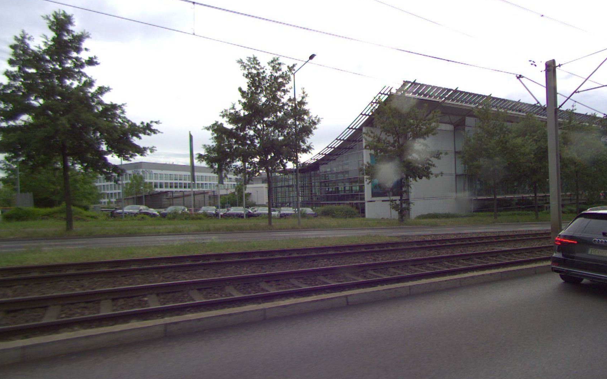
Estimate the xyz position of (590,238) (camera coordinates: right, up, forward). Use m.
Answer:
(4.02, -0.66, 4.73)

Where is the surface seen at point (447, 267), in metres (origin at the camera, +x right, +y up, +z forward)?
(3.15, -1.62, 7.48)

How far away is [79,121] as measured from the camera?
17701mm

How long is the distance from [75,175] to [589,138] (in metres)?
61.9

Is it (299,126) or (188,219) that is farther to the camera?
(188,219)

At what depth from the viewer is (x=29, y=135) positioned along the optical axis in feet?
58.9

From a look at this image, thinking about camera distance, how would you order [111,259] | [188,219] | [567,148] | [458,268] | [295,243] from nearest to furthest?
[458,268] < [111,259] < [295,243] < [188,219] < [567,148]

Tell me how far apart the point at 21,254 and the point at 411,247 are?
11.1 m

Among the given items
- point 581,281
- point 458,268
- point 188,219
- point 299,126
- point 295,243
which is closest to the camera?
point 581,281

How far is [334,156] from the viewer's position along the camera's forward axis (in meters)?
59.9

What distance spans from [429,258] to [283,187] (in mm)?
67372

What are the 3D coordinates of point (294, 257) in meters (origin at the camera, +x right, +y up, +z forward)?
(-0.24, -1.77, 9.54)

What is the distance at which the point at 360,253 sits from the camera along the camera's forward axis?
34.3 feet

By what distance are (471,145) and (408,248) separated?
29309 millimetres

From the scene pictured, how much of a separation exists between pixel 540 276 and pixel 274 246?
8169 millimetres

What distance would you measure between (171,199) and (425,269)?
7731 centimetres

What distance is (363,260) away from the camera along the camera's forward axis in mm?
9143

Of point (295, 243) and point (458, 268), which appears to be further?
point (295, 243)

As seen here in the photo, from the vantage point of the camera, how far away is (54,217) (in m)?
28.7

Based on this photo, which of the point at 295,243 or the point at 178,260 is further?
the point at 295,243

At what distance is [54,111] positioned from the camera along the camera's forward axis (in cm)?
1888

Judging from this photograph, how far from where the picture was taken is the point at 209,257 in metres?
9.94

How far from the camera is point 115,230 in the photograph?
68.4ft
